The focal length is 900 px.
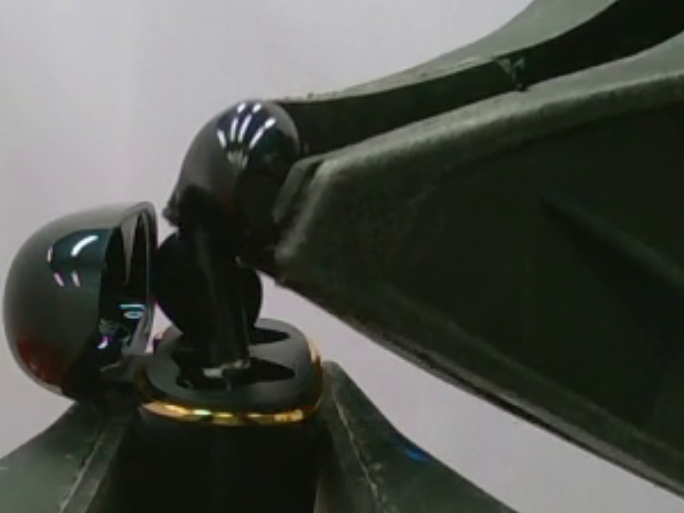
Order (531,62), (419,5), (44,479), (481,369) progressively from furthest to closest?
(419,5) → (531,62) → (481,369) → (44,479)

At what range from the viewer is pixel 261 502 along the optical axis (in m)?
0.109

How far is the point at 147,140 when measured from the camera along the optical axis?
28.23 inches

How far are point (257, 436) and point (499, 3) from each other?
1.882 ft

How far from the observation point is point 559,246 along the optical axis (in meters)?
0.117

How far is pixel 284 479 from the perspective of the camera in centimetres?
11.0

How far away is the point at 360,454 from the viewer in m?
0.100

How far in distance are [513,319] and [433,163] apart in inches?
0.97

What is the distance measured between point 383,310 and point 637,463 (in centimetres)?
4.7

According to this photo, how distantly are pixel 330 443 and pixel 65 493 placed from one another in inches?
1.32

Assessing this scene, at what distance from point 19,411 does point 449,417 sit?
385mm

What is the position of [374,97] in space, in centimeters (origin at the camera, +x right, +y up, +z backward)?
(0.4, 2.1, -12.1)

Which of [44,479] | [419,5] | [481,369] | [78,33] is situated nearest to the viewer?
[44,479]

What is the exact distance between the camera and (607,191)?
4.74 inches

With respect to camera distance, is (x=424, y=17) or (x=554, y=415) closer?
(x=554, y=415)

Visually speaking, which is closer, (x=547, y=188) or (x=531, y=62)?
(x=547, y=188)

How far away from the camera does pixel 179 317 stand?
0.358 ft

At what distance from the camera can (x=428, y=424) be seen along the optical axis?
0.687 m

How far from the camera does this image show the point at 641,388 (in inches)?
5.21

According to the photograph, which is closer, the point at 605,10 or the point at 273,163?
the point at 273,163

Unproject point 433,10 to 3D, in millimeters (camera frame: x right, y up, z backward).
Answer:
(63, 173, -645)

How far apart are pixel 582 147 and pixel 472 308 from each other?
0.083ft

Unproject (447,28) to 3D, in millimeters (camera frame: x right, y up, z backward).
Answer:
(72, 160, -644)
